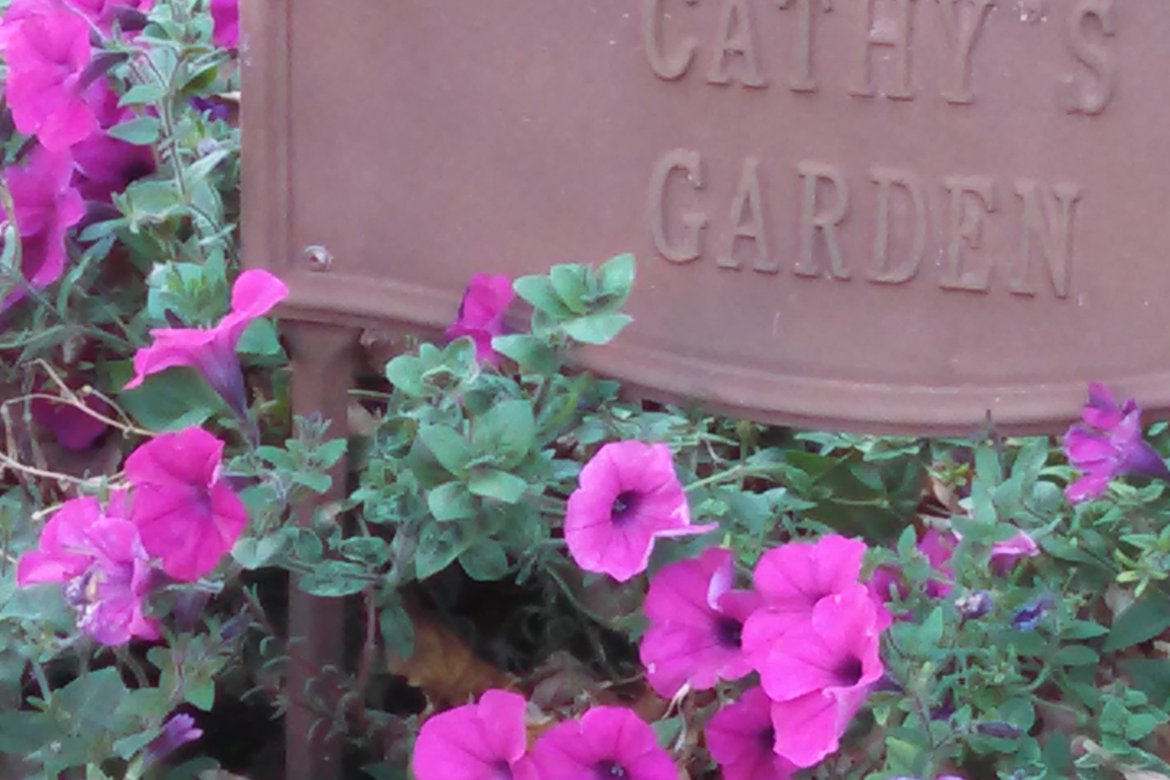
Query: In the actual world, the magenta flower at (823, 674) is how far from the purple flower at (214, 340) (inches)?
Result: 8.6
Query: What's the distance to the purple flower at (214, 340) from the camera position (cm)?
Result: 89.5
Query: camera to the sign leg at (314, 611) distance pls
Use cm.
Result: 96.7
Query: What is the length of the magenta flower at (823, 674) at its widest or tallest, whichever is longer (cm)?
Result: 5.5
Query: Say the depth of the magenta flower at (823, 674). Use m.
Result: 0.842
